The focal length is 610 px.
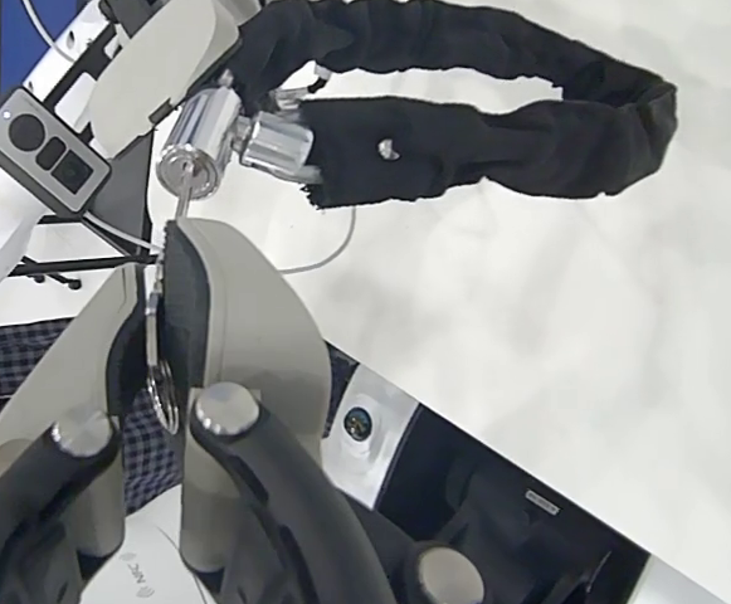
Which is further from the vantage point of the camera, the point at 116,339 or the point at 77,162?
the point at 77,162

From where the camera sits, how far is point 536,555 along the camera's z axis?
0.857 m

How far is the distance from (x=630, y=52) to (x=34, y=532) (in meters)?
0.431

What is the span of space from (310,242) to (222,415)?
0.532 m

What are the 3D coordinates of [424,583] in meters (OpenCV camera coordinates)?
(0.006, 0.032, 0.075)

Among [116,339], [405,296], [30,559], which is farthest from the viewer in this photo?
[405,296]

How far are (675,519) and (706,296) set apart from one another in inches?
5.39

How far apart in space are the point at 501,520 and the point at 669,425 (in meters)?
0.501

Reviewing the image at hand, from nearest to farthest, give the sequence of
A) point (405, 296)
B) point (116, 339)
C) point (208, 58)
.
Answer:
point (116, 339), point (208, 58), point (405, 296)

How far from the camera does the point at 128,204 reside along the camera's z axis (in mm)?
1325

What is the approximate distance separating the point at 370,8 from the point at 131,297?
15.7cm

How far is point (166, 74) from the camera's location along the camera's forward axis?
0.176m

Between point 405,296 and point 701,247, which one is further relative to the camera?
point 405,296

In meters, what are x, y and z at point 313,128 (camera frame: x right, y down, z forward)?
(-0.016, -0.051, 0.178)

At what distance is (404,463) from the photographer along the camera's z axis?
0.879 metres

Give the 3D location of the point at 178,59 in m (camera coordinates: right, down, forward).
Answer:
(-0.057, -0.075, 0.174)

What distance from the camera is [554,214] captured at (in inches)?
17.76

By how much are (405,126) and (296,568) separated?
0.142 metres

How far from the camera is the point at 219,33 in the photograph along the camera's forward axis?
171 millimetres

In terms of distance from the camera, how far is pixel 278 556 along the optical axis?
0.244 feet

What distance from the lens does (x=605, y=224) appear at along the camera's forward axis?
0.430 m

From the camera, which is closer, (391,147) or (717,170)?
(391,147)

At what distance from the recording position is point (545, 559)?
0.852 m
